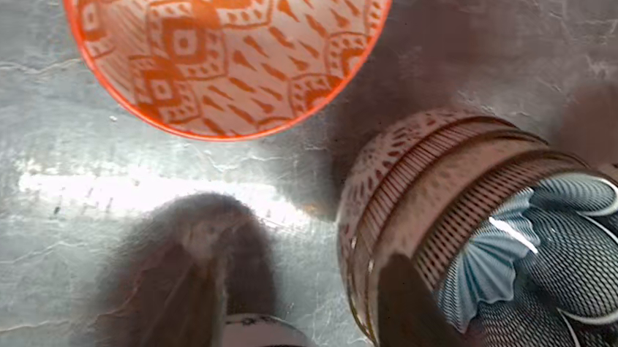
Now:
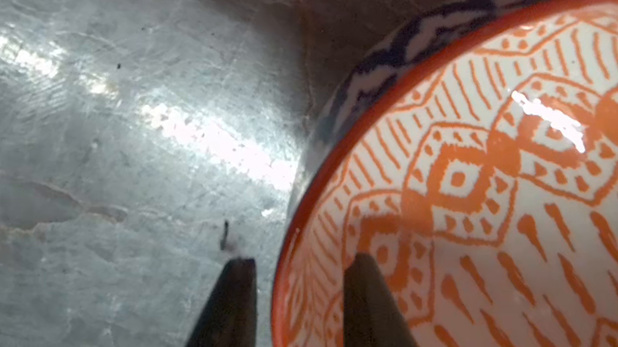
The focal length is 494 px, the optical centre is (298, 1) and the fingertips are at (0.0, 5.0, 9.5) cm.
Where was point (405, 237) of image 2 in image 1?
[200, 32]
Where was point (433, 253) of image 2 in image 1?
[224, 39]
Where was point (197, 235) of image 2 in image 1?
[51, 80]
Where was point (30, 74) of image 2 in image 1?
out of view
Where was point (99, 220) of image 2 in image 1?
out of view
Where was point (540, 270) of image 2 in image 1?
[295, 28]
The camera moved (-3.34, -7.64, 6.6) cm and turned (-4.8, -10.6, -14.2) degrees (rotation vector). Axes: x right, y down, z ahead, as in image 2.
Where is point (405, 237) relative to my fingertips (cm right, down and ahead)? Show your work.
Same point in image 1: (200, 32)
Lens distortion: small
With the camera's turn undone = (200, 32) rotated by (4.8, 10.6, 14.2) degrees = (292, -23)
Shift in y = -23 − 237 = -260 px
Pixels from centre = -23 − 1 = -24 px
Depth = (focal length × move down − pixels from centre × move ahead) / shift = (494 × (-7.64) − (-24) × 6.6) / (-260) = (-3774.16 − (-158.4)) / (-260) = -3615.76 / (-260) = 13.9 cm
Right of the camera ≈ 3.0 cm
Down from the camera ≈ 6.2 cm
Offset = (right, down, depth) − fingertips = (3.0, 6.2, 13.9) − (0.0, 5.0, 9.5) = (3.0, 1.2, 4.4) cm
Between the fingers? no
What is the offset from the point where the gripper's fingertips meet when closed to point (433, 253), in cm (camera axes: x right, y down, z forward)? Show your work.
Same point in image 1: (224, 39)
Lens distortion: small
With the camera's turn undone = (224, 39) rotated by (4.8, 10.6, 14.2) degrees = (313, -10)
Shift in y = -10 − 253 = -263 px
Pixels from centre = -10 − 1 = -11 px
Depth = (focal length × move down − pixels from centre × move ahead) / shift = (494 × (-7.64) − (-11) × 6.6) / (-263) = (-3774.16 − (-72.6)) / (-263) = -3701.56 / (-263) = 14.1 cm
Right of the camera ≈ 3.8 cm
Down from the camera ≈ 6.8 cm
Offset = (right, down, depth) − fingertips = (3.8, 6.8, 14.1) − (0.0, 5.0, 9.5) = (3.8, 1.8, 4.6) cm
Between the fingers? no
